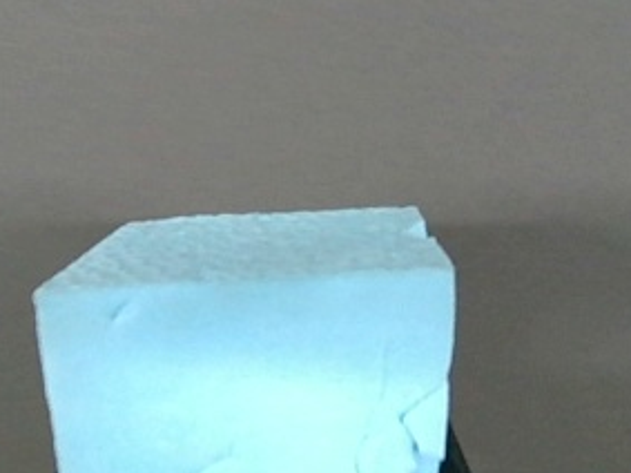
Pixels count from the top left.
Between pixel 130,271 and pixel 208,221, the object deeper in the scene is pixel 208,221.
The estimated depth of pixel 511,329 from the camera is 10 inches.
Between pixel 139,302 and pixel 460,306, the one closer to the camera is pixel 139,302.
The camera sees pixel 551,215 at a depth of 10 inches.
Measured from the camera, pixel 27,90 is 10 inches away.
